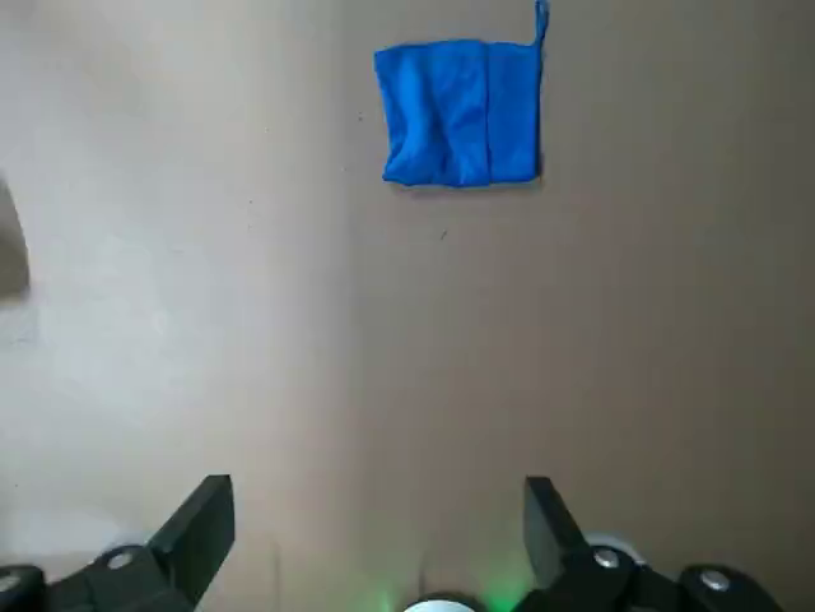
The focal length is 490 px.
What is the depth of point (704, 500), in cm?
64.7
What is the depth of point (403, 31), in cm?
52.0
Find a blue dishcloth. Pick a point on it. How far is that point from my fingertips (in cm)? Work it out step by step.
Where the fingertips would meet: pixel (382, 481), depth: about 15.6 cm
Blue dishcloth: pixel (461, 114), depth: about 53.2 cm
Forward = object depth - fingertip depth = 53.2 - 15.6 = 37.6 cm
Right of the fingertips: about 6.5 cm
Down from the fingertips: about -26.4 cm
Total distance = sqrt(forward^2 + right^2 + down^2) = sqrt(37.6^2 + 6.5^2 + (-26.4)^2) = 46.4 cm
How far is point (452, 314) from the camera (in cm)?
59.4
